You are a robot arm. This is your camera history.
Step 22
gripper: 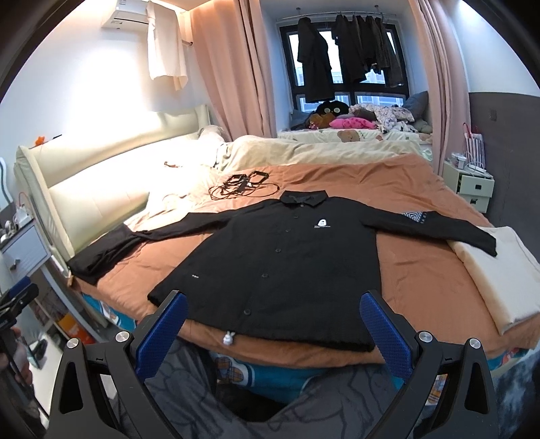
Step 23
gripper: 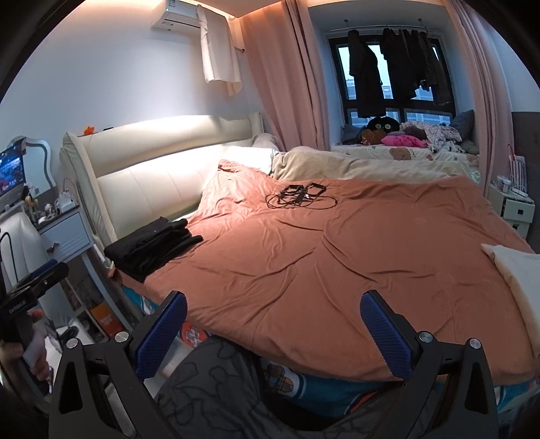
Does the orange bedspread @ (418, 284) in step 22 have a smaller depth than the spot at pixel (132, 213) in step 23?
yep
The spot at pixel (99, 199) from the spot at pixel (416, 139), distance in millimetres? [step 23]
2362
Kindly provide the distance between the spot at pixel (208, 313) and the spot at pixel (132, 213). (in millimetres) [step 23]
897
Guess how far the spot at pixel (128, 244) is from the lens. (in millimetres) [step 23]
644
